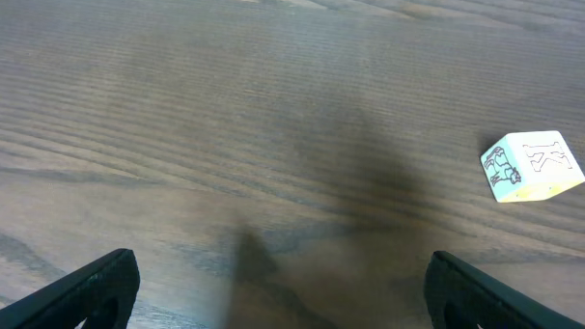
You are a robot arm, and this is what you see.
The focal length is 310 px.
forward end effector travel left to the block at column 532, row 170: 0.072 m
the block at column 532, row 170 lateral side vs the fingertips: Right
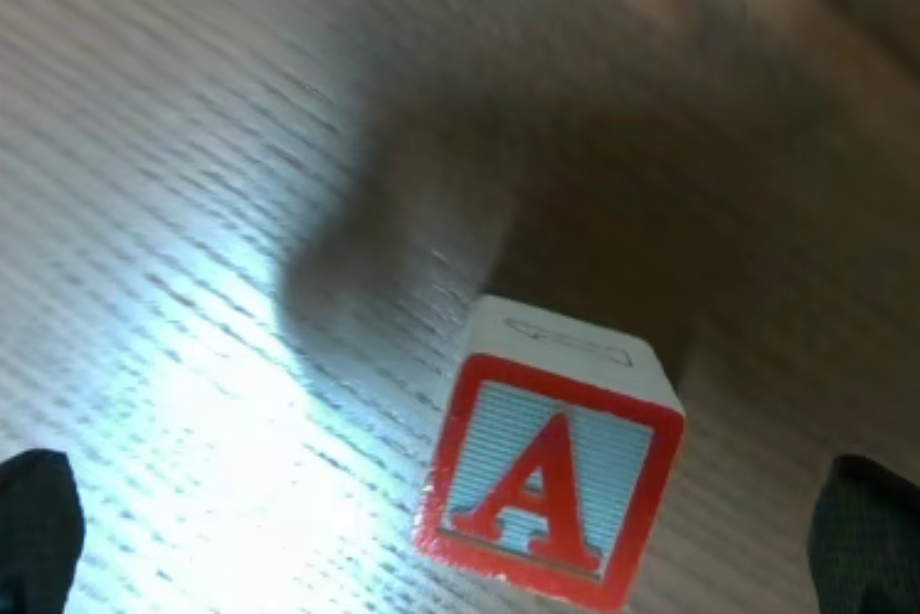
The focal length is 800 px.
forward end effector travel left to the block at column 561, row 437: 0.007 m
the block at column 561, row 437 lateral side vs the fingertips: Right
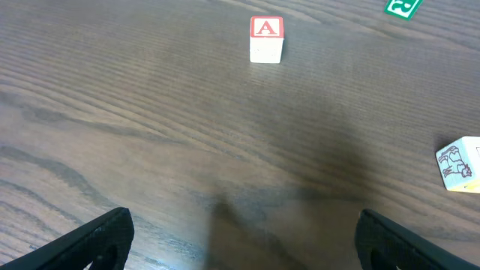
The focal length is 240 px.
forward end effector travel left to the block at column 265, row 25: 0.173 m
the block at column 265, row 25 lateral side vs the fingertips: Right
